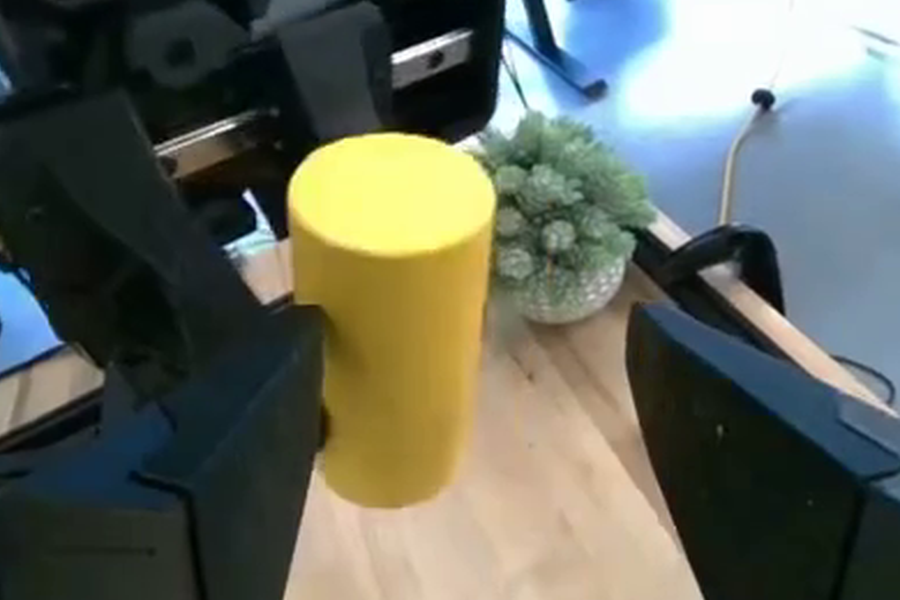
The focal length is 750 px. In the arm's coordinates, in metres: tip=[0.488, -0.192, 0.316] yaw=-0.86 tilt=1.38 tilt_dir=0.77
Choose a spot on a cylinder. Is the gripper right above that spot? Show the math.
Cylinder: pixel (391, 319)
Spot straight below the gripper: (486, 333)
Gap right in the picture ~ -0.013 m
Gap up in the picture ~ 0.000 m
Picture right, in the arm's axes = (cos(yaw), sin(yaw)) = (cos(-0.86), sin(-0.86)) = (0.652, -0.758)
Picture up, in the arm's axes = (-sin(yaw), cos(yaw)) = (0.758, 0.652)
Move = gap right * picture right + gap up * picture up = -0.013 * (0.652, -0.758) + 0.000 * (0.758, 0.652) = (-0.008, 0.010) m
Goal = tip + move = (0.488, -0.192) + (-0.008, 0.010) = (0.480, -0.182) m
Distance to move = sqrt((-0.008)**2 + 0.010**2) = 0.013 m
Lined up (within 0.02 m)? 0.013 < 0.02, so yes
